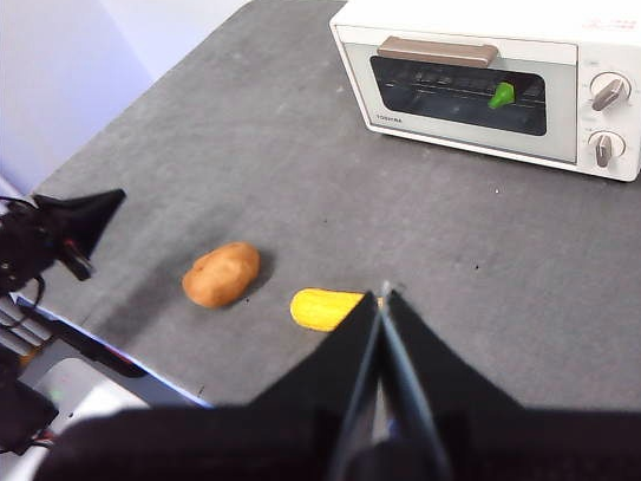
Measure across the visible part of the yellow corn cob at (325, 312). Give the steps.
Physical span ≈ 4.3 cm
Edges: (323, 330), (328, 290)
Span in pixels = sqrt((328 - 323)^2 + (330 - 290)^2) = 40 px
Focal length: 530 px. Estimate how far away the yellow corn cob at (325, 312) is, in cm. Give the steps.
Depth = focal length * physical span / span in pixels = 530 * 4.3 / 40 = 57.0 cm
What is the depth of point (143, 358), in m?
0.63
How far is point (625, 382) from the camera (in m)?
0.48
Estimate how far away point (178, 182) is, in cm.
83.1
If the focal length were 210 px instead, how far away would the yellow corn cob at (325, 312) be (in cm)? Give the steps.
Depth = focal length * physical span / span in pixels = 210 * 4.3 / 40 = 22.6 cm
